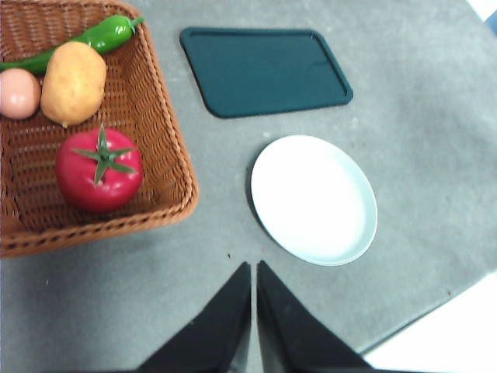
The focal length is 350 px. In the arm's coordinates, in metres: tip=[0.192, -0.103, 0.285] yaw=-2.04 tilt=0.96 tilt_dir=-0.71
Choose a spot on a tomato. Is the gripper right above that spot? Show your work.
Tomato: pixel (98, 168)
Spot straight below the gripper: (169, 360)
Gap right in the picture: about -0.089 m
Gap up in the picture: about 0.141 m
Picture right, in the arm's axes = (cos(yaw), sin(yaw)) = (cos(-2.04), sin(-2.04)) = (-0.452, -0.892)
Picture up, in the arm's axes = (-sin(yaw), cos(yaw)) = (0.892, -0.452)
Move = gap right * picture right + gap up * picture up = -0.089 * (-0.452, -0.892) + 0.141 * (0.892, -0.452) = (0.166, 0.016) m
Target = tip + move = (0.192, -0.103) + (0.166, 0.016) = (0.358, -0.087) m
Distance to move = sqrt(0.166^2 + 0.016^2) = 0.167 m
Lined up (within 0.02 m)? 0.167 >= 0.02, so no
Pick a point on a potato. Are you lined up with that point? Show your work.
Potato: pixel (74, 81)
Spot straight below the gripper: (169, 360)
Gap right in the picture: about -0.131 m
Gap up in the picture: about 0.234 m
Picture right, in the arm's axes = (cos(yaw), sin(yaw)) = (cos(-2.04), sin(-2.04)) = (-0.452, -0.892)
Picture up, in the arm's axes = (-sin(yaw), cos(yaw)) = (0.892, -0.452)
Move = gap right * picture right + gap up * picture up = -0.131 * (-0.452, -0.892) + 0.234 * (0.892, -0.452) = (0.268, 0.011) m
Target = tip + move = (0.192, -0.103) + (0.268, 0.011) = (0.460, -0.092) m
Distance to move = sqrt(0.268^2 + 0.011^2) = 0.268 m
Lined up (within 0.02 m)? 0.268 >= 0.02, so no
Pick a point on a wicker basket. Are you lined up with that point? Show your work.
Wicker basket: pixel (167, 148)
Spot straight below the gripper: (169, 360)
Gap right in the picture: about -0.033 m
Gap up in the picture: about 0.197 m
Picture right, in the arm's axes = (cos(yaw), sin(yaw)) = (cos(-2.04), sin(-2.04)) = (-0.452, -0.892)
Picture up, in the arm's axes = (-sin(yaw), cos(yaw)) = (0.892, -0.452)
Move = gap right * picture right + gap up * picture up = -0.033 * (-0.452, -0.892) + 0.197 * (0.892, -0.452) = (0.191, -0.060) m
Target = tip + move = (0.192, -0.103) + (0.191, -0.060) = (0.383, -0.163) m
Distance to move = sqrt(0.191^2 + (-0.060)^2) = 0.200 m
Lined up (within 0.02 m)? 0.200 >= 0.02, so no
